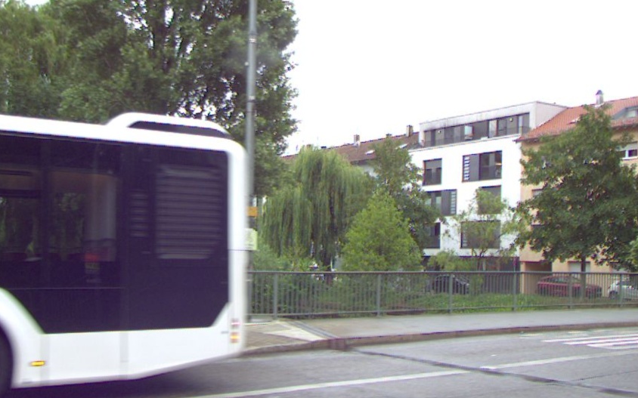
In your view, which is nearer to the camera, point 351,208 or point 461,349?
point 461,349

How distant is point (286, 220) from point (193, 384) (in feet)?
182

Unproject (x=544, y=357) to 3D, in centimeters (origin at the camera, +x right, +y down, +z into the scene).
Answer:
(319, 221, 1118)

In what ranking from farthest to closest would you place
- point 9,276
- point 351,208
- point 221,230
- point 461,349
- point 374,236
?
point 351,208
point 374,236
point 461,349
point 221,230
point 9,276

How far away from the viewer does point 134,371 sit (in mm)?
7956

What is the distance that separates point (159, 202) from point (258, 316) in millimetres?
1783

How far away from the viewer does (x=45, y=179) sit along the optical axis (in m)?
9.33

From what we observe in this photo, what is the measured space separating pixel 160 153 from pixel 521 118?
60450 mm

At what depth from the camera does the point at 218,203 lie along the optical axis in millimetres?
8724

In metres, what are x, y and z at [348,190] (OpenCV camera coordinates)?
(2.10, -0.58, 59.76)

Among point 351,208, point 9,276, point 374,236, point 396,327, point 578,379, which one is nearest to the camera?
point 9,276

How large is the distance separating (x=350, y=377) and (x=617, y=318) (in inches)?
432

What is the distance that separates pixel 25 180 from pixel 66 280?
225 centimetres

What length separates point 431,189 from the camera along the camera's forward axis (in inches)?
2818

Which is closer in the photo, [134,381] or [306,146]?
[134,381]

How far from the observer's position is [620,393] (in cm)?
848

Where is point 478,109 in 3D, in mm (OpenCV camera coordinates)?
(13843, -7490, 69550)

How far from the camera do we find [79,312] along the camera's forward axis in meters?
7.46

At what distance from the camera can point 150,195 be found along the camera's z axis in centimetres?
821

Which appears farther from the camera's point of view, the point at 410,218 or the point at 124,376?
the point at 410,218

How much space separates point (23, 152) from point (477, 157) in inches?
2460

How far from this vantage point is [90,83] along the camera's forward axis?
19.6m

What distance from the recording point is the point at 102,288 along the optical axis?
307 inches
